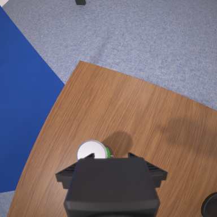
Farther one, the spot at pixel (x=125, y=48) or the can at (x=94, y=149)?
Answer: The spot at pixel (x=125, y=48).
Can you tell if the spot at pixel (x=62, y=125) is more than 0.6 m away from the camera? True or false?
Answer: False.
How far apart, point to point, are the spot at pixel (x=9, y=193) and the can at (x=94, y=149)?
Answer: 1.543 m.
Say the depth of the spot at pixel (x=103, y=71).
Answer: 0.483 m.
